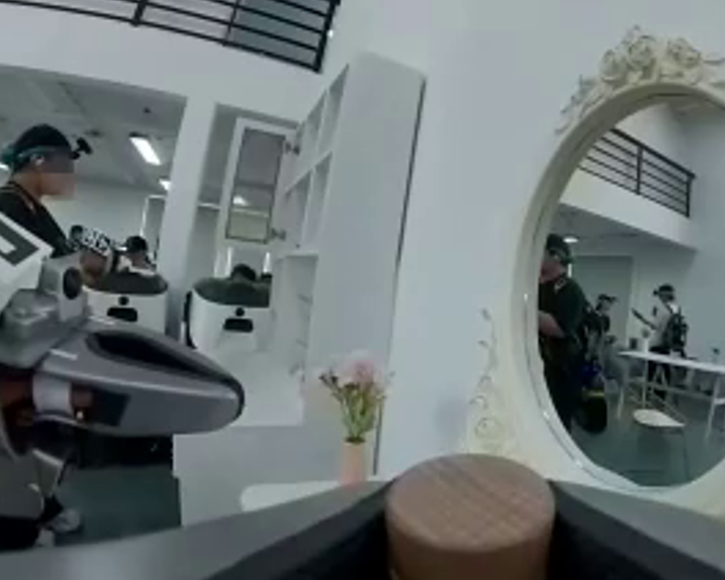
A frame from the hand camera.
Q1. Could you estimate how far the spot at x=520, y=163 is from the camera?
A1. Roughly 71.7 cm

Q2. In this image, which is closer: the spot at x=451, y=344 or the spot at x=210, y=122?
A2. The spot at x=451, y=344

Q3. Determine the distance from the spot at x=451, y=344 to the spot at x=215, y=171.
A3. Roughly 278.7 cm

